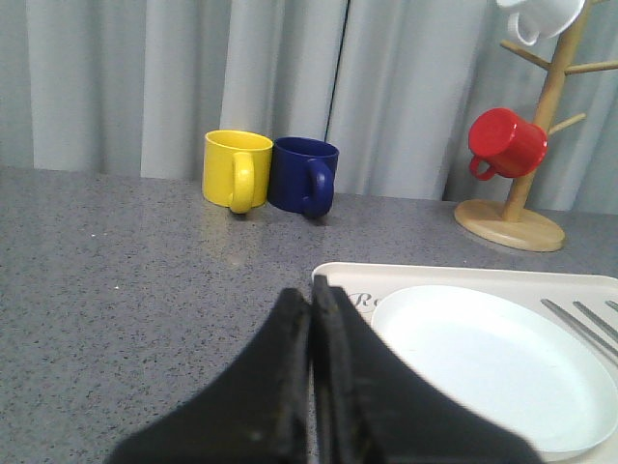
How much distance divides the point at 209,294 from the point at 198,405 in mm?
369

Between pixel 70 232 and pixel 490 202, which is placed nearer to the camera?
pixel 70 232

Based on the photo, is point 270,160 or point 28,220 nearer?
point 28,220

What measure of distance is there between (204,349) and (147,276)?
0.377 feet

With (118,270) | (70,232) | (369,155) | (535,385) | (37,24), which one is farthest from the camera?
(369,155)

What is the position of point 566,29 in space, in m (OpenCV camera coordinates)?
(0.306, -0.216, 0.570)

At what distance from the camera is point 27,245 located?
46.2 centimetres

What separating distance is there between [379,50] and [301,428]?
2.078 feet

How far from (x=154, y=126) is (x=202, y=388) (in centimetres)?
42.5

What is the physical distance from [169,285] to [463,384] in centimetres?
26.1

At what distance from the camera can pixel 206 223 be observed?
55.8cm

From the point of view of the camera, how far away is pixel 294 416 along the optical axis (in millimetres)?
70

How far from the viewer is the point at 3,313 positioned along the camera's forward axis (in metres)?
0.37

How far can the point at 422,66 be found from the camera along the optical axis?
666mm

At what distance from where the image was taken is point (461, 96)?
26.79 inches

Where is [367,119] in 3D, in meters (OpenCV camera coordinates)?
(0.083, -0.132, 0.688)

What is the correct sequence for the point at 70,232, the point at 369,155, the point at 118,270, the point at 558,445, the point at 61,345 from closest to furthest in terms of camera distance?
the point at 558,445, the point at 61,345, the point at 118,270, the point at 70,232, the point at 369,155

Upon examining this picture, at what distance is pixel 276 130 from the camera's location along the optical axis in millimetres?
698

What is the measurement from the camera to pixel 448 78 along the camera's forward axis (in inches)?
26.44

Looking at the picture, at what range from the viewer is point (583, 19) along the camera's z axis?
0.56 metres

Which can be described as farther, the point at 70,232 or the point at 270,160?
the point at 270,160

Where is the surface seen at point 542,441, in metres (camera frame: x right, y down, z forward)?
(0.157, 0.156, 0.322)

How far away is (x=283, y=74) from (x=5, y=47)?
350mm
